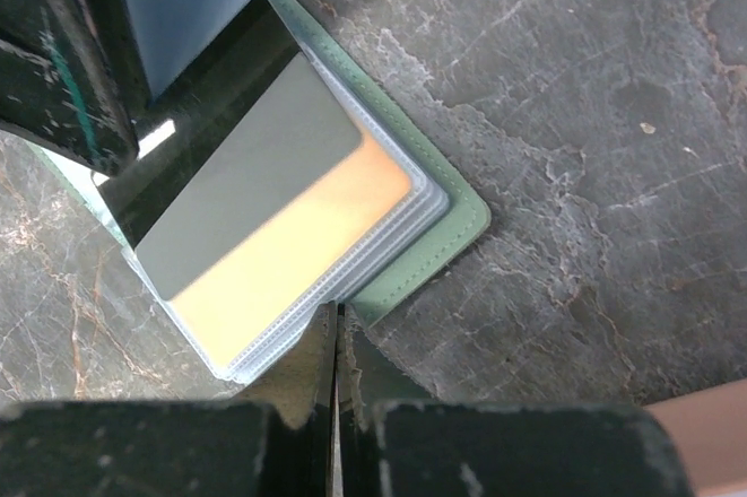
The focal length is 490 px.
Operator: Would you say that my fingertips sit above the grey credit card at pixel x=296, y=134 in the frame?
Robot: No.
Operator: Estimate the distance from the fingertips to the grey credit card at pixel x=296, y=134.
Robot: Roughly 5.4 cm.
